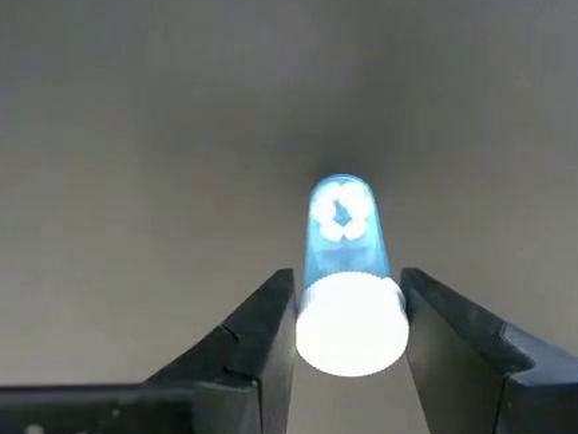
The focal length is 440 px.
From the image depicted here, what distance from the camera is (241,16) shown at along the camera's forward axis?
0.466 feet

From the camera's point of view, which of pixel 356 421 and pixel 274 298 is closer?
pixel 274 298

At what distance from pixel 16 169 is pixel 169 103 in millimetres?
64

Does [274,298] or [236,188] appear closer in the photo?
[274,298]

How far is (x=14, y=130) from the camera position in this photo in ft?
0.529

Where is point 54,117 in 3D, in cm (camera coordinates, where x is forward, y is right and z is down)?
(15.8, -8.2, -3.5)

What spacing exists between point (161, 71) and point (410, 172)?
0.303 feet

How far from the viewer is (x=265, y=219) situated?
0.165 metres

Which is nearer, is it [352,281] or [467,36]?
[352,281]

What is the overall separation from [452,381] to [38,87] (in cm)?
15.9

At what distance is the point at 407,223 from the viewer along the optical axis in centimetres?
16.1

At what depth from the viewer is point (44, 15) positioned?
0.483ft

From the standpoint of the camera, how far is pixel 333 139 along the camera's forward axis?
15.3cm

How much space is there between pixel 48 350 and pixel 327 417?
12.5 centimetres

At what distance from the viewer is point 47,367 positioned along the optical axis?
0.197 meters

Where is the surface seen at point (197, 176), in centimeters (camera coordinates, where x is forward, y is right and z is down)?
(16.2, -3.3, -1.5)

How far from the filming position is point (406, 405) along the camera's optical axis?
0.189m
